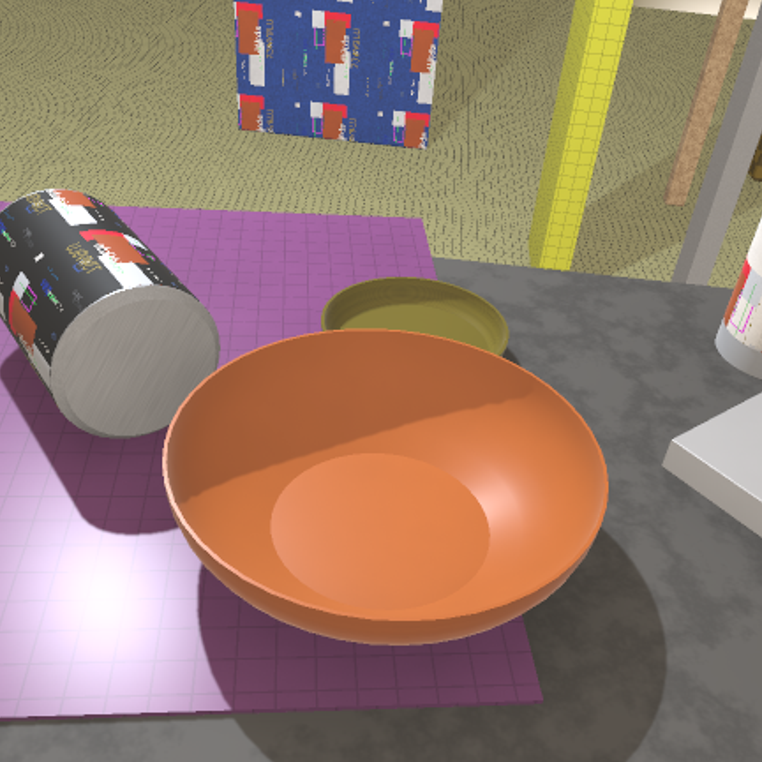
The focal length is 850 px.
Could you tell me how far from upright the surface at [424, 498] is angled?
90°

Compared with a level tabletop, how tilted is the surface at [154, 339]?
90°

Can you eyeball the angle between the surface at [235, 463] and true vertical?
55°

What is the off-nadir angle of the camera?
55°

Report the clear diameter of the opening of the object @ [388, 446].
16.3 centimeters

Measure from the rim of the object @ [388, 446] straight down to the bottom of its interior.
4.1 centimeters

